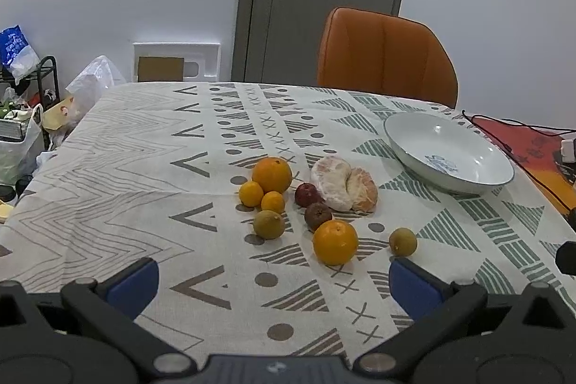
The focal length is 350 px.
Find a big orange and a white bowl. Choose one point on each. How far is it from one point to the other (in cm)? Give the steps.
Big orange: pixel (335, 240), depth ≈ 27.6 cm
White bowl: pixel (445, 153), depth ≈ 49.8 cm
Gap in the image plane ≈ 23.2 cm
Depth gap = 49.8 − 27.6 = 22.2 cm
Total distance = √(gap in the image plane² + depth gap²) = √(23.2² + 22.2²) = 32.1 cm
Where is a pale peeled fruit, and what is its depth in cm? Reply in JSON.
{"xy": [330, 171], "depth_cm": 38.3}
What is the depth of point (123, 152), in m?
0.39
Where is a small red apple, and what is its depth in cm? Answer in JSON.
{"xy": [307, 193], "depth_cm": 34.7}
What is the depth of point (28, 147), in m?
1.34
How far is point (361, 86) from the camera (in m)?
0.91
